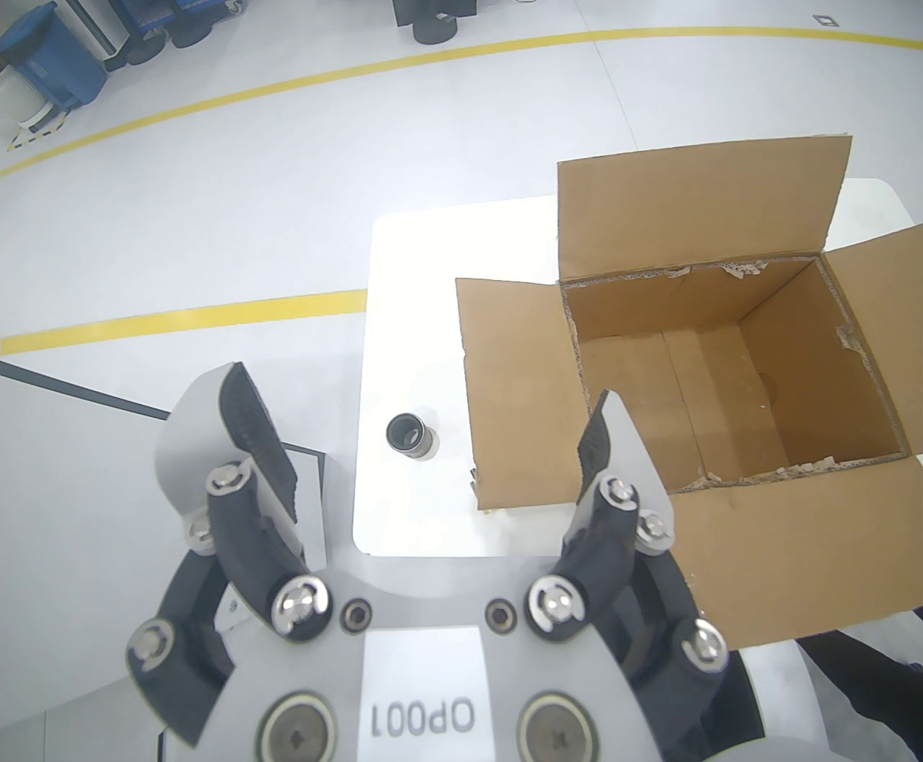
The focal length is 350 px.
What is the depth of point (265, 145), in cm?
170.3
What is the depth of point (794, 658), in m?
0.504
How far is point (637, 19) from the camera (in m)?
1.721
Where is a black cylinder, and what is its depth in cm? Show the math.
Location: (409, 435)
Edge pixels: (397, 450), (423, 422)
Size in pixels = sqrt((423 - 397)**2 + (450 - 422)**2) = 38 px
True size ~ 4.9 cm
Depth = focal length * true size / size in pixels = 350 * 4.9 / 38 = 45.1 cm
